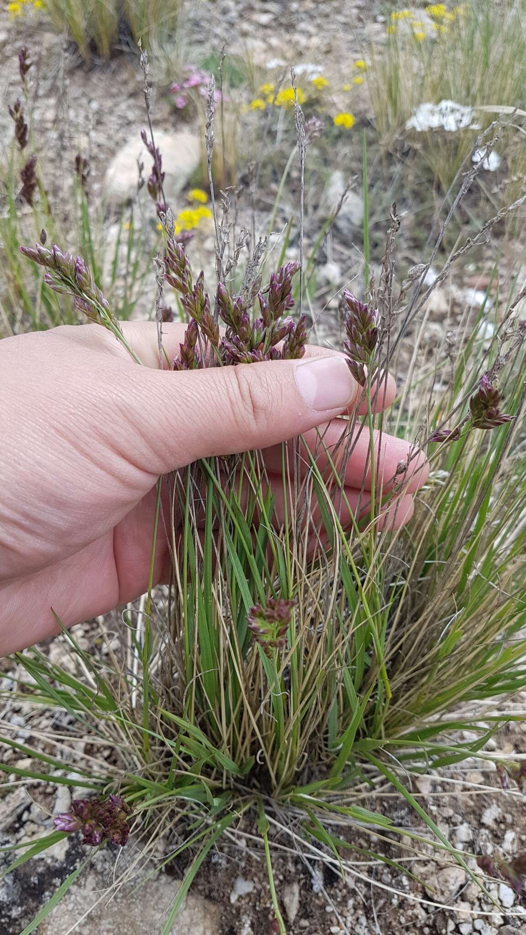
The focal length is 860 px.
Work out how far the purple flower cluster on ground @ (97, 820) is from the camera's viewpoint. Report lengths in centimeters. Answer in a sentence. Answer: The purple flower cluster on ground @ (97, 820) lies at roughly 31.9 cm from the camera.
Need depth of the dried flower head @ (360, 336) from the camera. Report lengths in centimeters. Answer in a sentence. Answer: From the look of it, the dried flower head @ (360, 336) is 28.3 cm from the camera.
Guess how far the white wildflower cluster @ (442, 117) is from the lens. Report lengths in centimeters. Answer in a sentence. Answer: In this image, the depth of the white wildflower cluster @ (442, 117) is roughly 71.1 cm.
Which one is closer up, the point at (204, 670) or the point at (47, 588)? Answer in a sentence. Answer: Comparing how far the point at (204, 670) and the point at (47, 588) are from the camera, the nearer is the point at (204, 670).
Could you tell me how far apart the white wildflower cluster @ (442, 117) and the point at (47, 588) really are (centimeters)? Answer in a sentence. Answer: The distance from the white wildflower cluster @ (442, 117) to the point at (47, 588) is 53.0 cm.
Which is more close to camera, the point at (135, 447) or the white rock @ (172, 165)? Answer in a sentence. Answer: In the comparison between the point at (135, 447) and the white rock @ (172, 165), the closer to the camera is the point at (135, 447).
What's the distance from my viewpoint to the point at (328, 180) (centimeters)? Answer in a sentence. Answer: From the viewpoint of this photo, the point at (328, 180) is 78.2 cm away.
